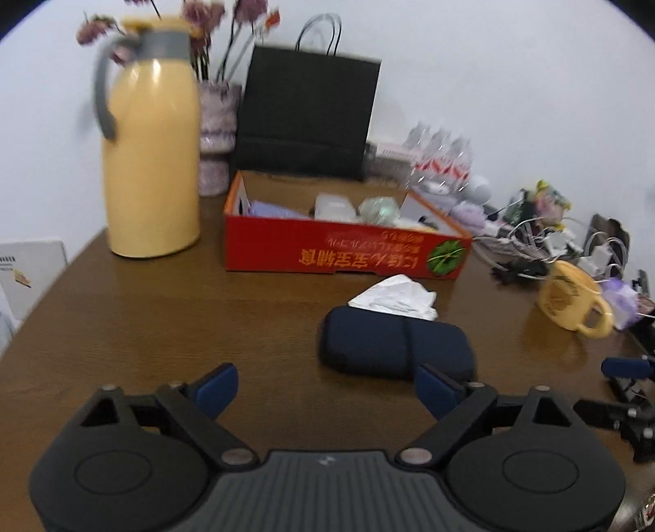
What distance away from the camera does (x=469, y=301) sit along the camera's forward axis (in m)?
0.381

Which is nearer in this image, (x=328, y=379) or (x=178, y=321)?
(x=328, y=379)

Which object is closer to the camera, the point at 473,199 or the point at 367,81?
the point at 367,81

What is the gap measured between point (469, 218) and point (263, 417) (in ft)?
2.006

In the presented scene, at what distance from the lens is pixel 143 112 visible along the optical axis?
24.2cm

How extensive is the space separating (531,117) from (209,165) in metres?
0.888

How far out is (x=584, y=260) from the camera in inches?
25.86

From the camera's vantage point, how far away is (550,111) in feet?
2.037

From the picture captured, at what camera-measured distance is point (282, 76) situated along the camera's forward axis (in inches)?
17.98

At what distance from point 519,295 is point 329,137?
0.453 m

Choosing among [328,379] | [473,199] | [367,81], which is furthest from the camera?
[473,199]

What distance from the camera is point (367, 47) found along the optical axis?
51.5 centimetres

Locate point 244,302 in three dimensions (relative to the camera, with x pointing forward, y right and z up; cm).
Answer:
(30.3, -8.5, -0.7)

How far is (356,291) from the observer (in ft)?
1.160

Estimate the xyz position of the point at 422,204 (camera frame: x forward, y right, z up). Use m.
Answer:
(0.514, 0.169, 0.163)

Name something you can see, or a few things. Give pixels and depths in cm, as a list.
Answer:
- open red cardboard box (344, 250): 35.6 cm
- white tissue packet (395, 297): 33.6 cm
- tall yellow jug (150, 147): 26.9 cm
- dark blue zip pouch (395, 348): 24.2 cm
- yellow mug (571, 301): 34.6 cm
- flower vase (215, 139): 49.6 cm

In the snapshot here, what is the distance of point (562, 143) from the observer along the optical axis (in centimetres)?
68.4

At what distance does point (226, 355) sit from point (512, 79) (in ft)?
3.086
